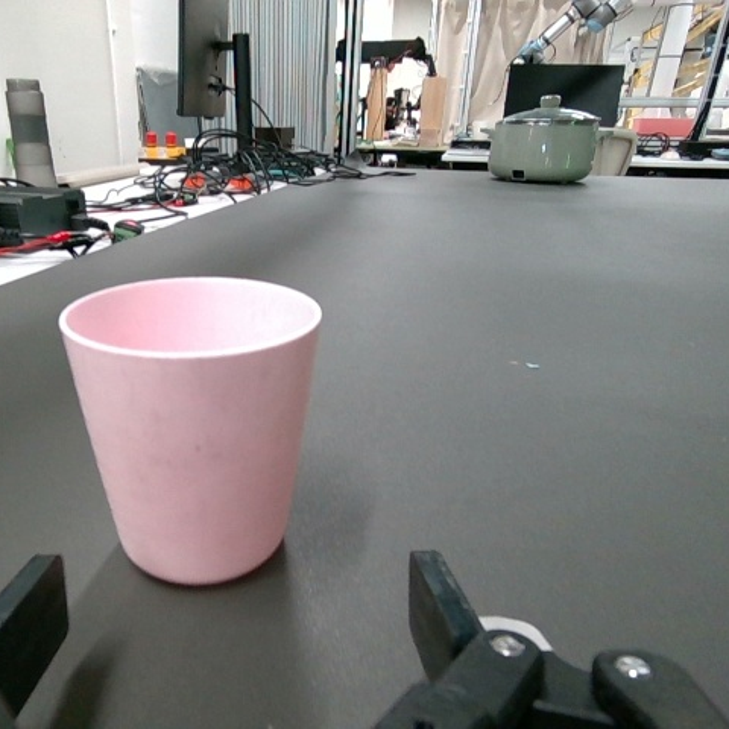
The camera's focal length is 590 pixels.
TCP lateral offset to the cup located at <193, 368> (m): 0.010 left
